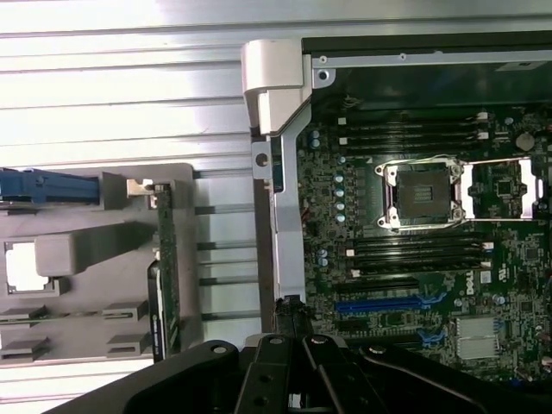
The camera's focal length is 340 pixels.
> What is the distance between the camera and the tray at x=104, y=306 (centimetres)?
~37.1 centimetres
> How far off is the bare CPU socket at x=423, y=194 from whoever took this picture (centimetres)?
~36.2 centimetres
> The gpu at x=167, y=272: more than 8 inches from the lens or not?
Yes
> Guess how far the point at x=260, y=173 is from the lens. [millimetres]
~224 millimetres
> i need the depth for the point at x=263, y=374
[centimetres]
~8.7 centimetres
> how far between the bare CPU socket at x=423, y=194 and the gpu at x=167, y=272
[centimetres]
~27.2 centimetres
